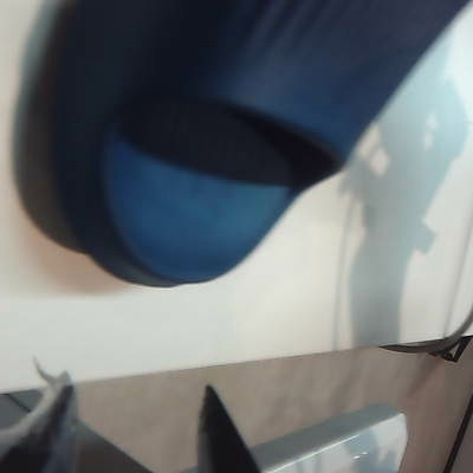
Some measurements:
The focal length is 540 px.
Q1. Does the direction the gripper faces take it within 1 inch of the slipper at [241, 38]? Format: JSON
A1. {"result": false}

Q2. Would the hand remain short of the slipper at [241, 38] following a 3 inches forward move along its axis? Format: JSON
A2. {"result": false}

